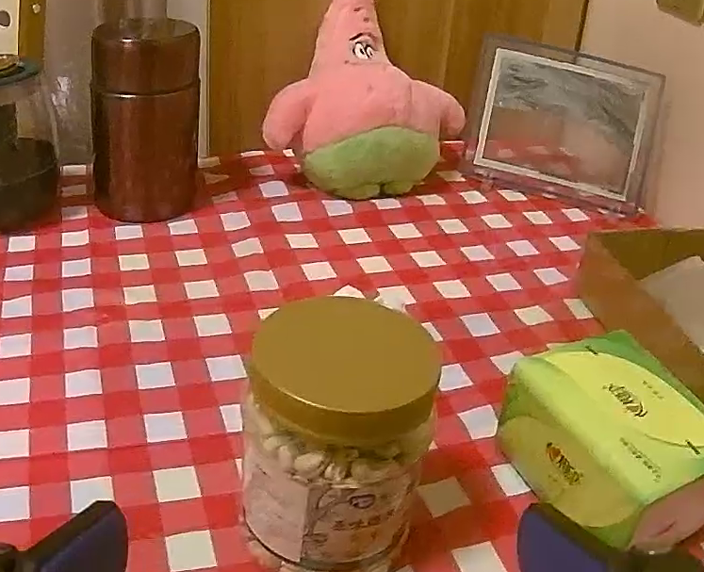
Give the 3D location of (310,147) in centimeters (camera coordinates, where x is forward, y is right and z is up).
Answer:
(73.4, -4.3, 14.7)

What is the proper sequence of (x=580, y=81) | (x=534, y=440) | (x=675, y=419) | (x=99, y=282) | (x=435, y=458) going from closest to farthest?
(x=675, y=419) → (x=534, y=440) → (x=435, y=458) → (x=99, y=282) → (x=580, y=81)

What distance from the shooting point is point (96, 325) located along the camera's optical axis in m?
0.549

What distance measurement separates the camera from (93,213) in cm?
70.1

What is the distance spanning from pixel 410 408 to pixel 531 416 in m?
0.138

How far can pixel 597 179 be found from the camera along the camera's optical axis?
0.790m

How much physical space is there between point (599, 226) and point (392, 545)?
20.65 inches

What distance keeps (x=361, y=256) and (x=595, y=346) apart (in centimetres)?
28.3

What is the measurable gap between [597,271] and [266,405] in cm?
39.2

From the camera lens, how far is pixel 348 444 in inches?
12.29

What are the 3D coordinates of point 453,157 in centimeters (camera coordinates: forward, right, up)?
(88.5, 13.0, 16.5)

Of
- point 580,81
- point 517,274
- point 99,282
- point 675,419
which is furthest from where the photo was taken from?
point 580,81

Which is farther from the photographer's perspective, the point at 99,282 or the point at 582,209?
the point at 582,209

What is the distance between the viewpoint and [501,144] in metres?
0.813

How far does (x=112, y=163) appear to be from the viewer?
26.37 inches

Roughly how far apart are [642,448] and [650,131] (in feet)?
1.683

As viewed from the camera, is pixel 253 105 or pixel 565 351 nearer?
pixel 565 351

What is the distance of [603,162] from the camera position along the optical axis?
0.782 m

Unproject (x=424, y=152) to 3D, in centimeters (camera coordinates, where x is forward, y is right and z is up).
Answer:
(76.0, 7.9, 14.7)

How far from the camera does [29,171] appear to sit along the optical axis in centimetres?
63.9

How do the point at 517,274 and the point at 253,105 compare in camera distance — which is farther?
the point at 253,105

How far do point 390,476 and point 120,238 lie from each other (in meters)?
0.442

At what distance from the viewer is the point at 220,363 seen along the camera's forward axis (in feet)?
1.740
